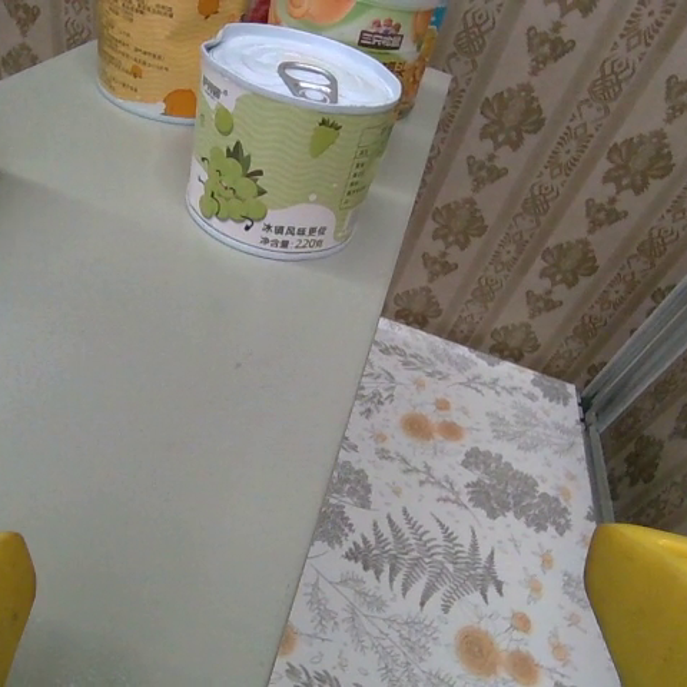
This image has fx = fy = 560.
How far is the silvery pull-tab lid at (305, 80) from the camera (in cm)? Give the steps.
Real size: about 2.1 cm
Edges: (279, 74), (337, 89)
Apparent size = sqrt((337 - 279)^2 + (89 - 74)^2) = 60 px
Distance from the camera = focal length * real size / apparent size = 560 * 2.1 / 60 = 19.6 cm
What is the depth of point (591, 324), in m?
0.72
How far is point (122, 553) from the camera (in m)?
0.13
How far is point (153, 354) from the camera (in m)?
0.17
